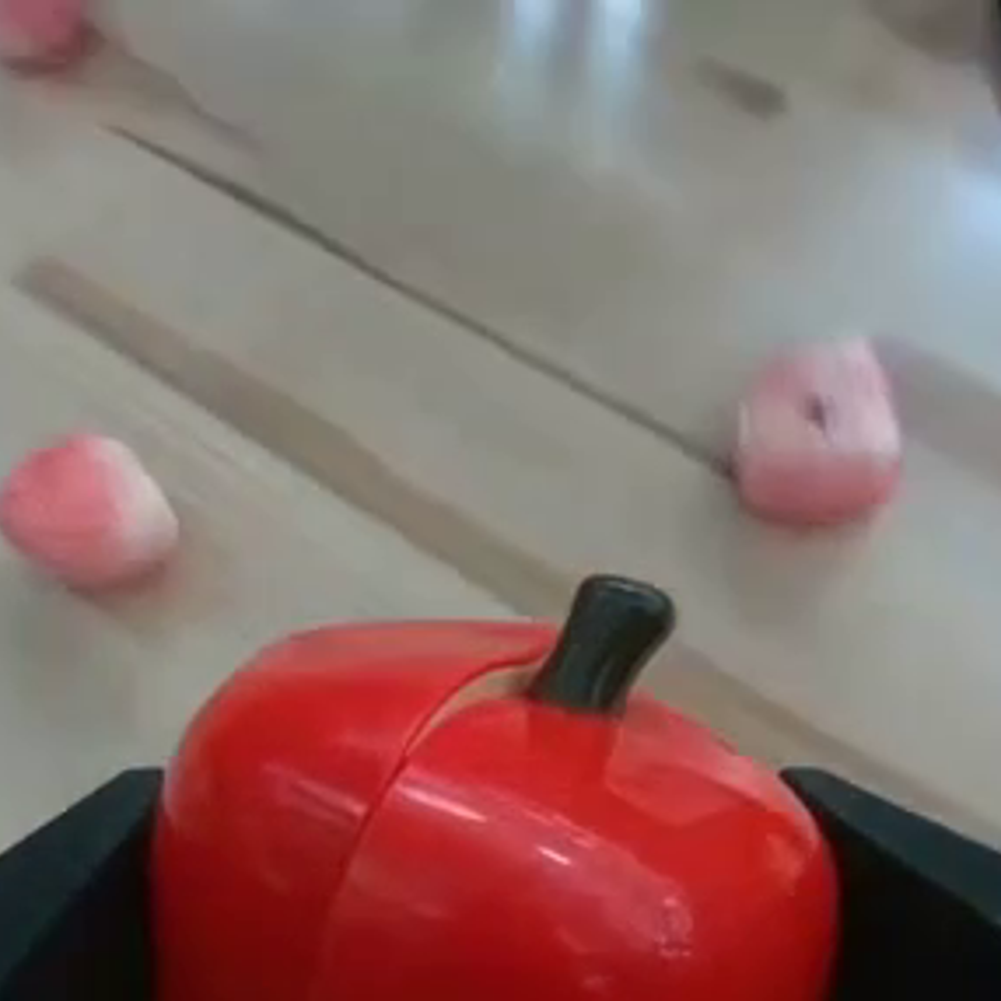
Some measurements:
Prompt: How wide is the pink wrinkled ball located at (x=817, y=425), for grasping purposes?
Response: Something like 2.6 cm.

Prompt: what depth is the pink wrinkled ball located at (x=817, y=425) at
Response: Close to 18.8 cm.

